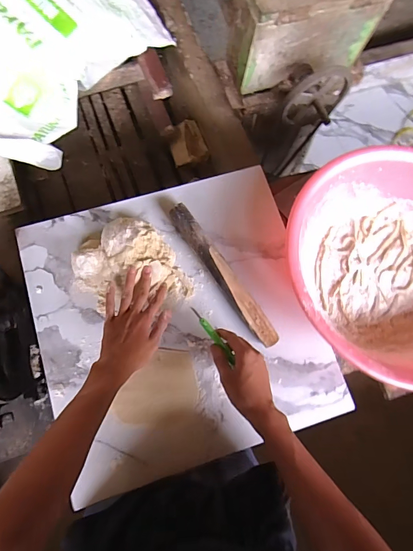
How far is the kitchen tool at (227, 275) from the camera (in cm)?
64.1
